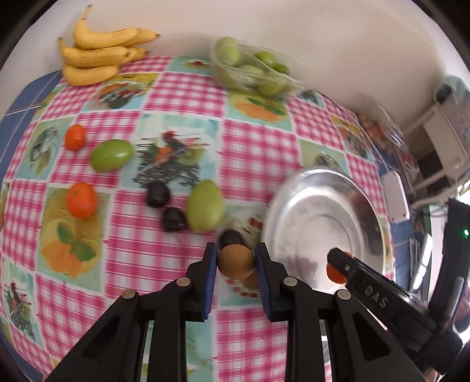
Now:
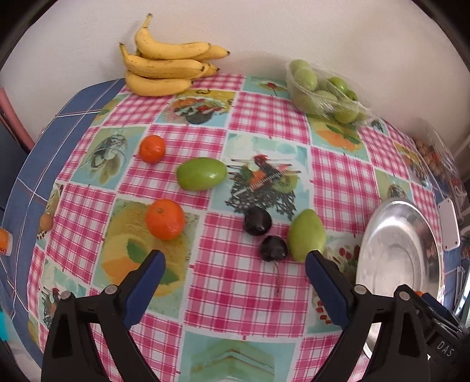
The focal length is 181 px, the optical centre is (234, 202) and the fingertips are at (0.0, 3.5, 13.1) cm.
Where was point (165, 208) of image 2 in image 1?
[78, 190]
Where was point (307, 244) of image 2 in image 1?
[201, 214]
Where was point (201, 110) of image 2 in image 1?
[123, 95]
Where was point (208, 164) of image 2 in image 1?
[116, 145]
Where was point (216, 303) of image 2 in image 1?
[127, 275]
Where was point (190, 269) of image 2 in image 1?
[104, 244]
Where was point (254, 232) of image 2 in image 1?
[155, 205]
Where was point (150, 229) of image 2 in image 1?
[71, 211]
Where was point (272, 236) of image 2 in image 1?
[172, 207]
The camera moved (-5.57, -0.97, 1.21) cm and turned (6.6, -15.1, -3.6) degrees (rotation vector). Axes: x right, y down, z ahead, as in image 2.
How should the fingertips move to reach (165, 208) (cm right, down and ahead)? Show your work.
In image 1: (78, 190)
Lens distortion: too large to triangulate
Depth ≈ 16.1 cm
Right of the camera ≈ -6.5 cm
Down from the camera ≈ 0.6 cm
From the fingertips = (right, down, depth) − fingertips = (-6.5, 0.6, 16.1) − (0.0, 3.5, 13.1) = (-6.5, -2.9, 3.0) cm
Is that point where the fingertips would close? no
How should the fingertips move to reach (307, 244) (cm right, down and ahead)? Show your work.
In image 1: (201, 214)
Lens distortion: too large to triangulate
Depth ≈ 15.3 cm
Right of the camera ≈ 6.7 cm
Down from the camera ≈ 3.9 cm
From the fingertips = (right, down, depth) − fingertips = (6.7, 3.9, 15.3) − (0.0, 3.5, 13.1) = (6.7, 0.4, 2.2) cm
Is that point where the fingertips would close? no
